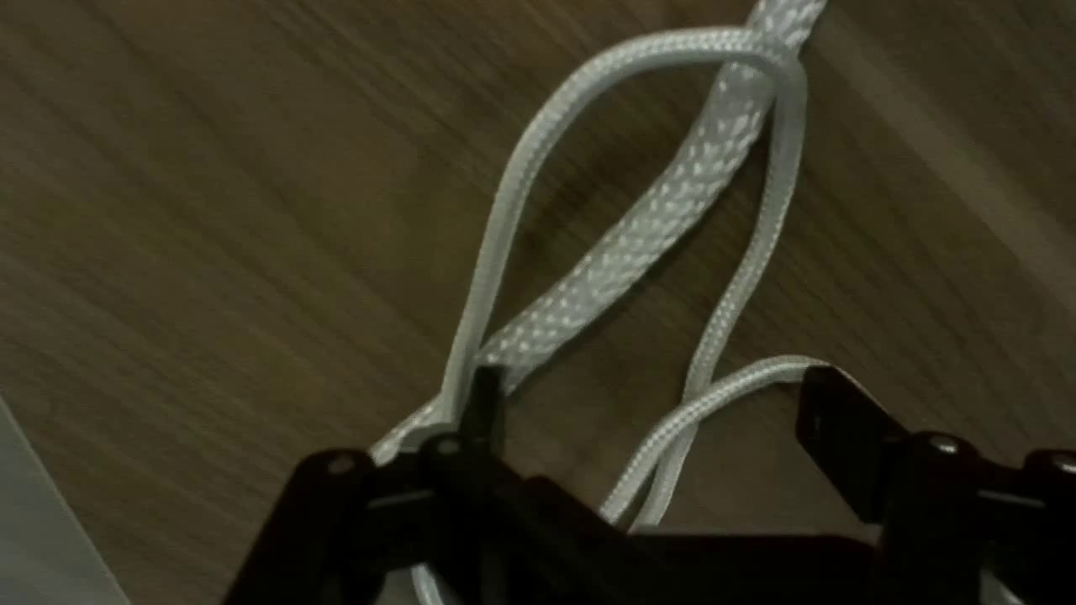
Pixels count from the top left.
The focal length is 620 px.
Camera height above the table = 0.150 m
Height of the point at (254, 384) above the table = 0.000 m
